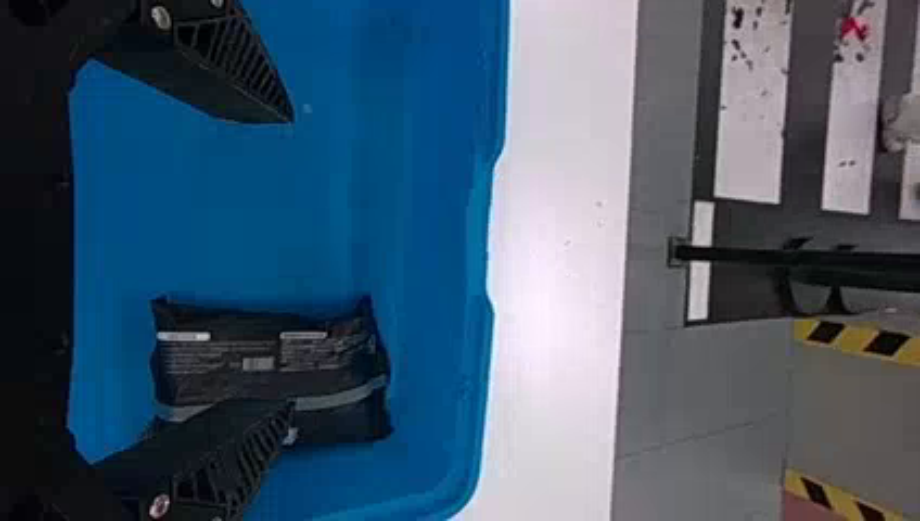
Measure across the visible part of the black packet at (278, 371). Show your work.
True span: about 12.6 cm
Edge pixels: (152, 371), (389, 371)
Span in the image = 389 - 152 = 237 px
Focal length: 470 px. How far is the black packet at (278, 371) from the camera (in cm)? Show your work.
Distance = focal length * true span / span in the image = 470 * 12.6 / 237 = 25.0 cm
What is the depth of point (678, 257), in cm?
149.7
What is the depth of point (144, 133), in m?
0.24
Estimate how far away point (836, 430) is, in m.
1.79
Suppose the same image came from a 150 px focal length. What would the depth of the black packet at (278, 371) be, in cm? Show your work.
Distance = focal length * true span / span in the image = 150 * 12.6 / 237 = 8.0 cm
